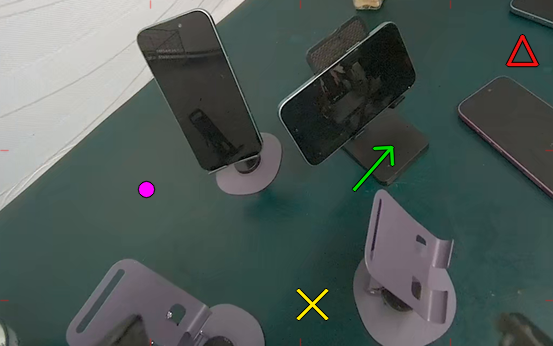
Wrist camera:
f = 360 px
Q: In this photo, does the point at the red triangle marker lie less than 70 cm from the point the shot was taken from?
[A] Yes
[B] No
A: [A] Yes
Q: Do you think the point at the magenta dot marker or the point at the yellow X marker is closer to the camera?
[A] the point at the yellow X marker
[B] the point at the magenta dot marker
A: [A] the point at the yellow X marker
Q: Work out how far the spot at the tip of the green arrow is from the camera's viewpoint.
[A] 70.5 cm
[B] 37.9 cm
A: [B] 37.9 cm
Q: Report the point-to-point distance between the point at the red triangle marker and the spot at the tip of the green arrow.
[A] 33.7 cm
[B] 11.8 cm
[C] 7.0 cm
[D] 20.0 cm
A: [D] 20.0 cm
